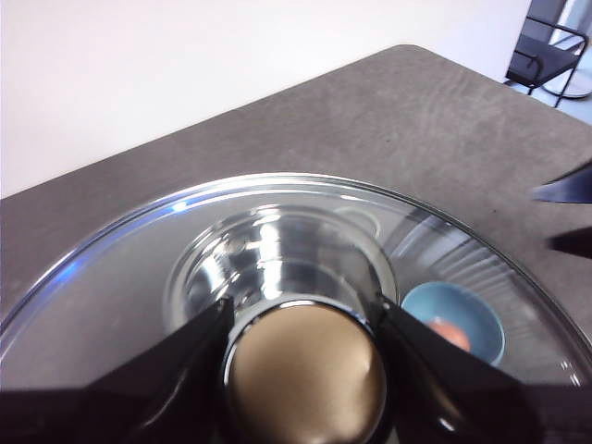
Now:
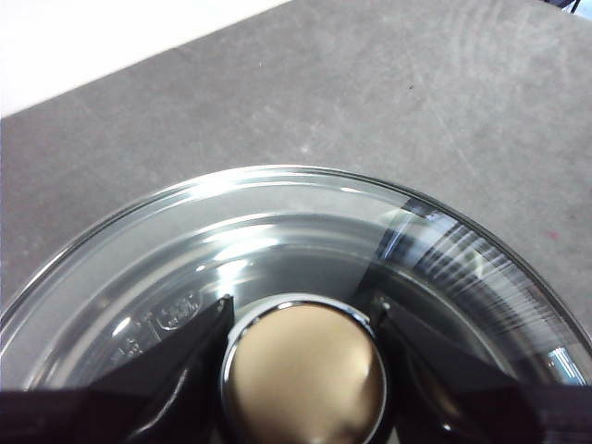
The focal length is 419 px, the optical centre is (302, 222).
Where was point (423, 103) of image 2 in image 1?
[394, 151]
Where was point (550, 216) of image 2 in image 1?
hidden
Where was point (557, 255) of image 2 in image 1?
hidden
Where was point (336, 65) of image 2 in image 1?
[340, 124]
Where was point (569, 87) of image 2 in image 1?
[498, 144]
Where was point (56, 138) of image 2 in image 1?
[160, 164]
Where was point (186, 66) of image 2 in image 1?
[241, 121]
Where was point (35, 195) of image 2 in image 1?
[149, 196]
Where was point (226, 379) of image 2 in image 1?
moved
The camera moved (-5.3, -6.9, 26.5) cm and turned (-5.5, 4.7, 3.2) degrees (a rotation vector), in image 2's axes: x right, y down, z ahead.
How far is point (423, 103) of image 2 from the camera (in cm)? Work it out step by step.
Match in image 1: (394, 151)
Lens distortion: small
Without the rotation = (394, 151) rotated by (5.5, -4.7, -3.2) degrees = (355, 106)
Parallax in x = 355 - 423 = -68 px
Pixels from centre = 355 - 302 = 53 px
Depth = (focal length * move right - pixels from centre * move ahead) / parallax = (419 * (-5.3) - 53 * 26.5) / (-68) = (-2220.7 - 1404.5) / (-68) = -3625.2 / (-68) = 53.3 cm
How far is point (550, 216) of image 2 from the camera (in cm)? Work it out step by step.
Match in image 1: hidden, so can't triangulate
Estimated depth ~ 42.4 cm
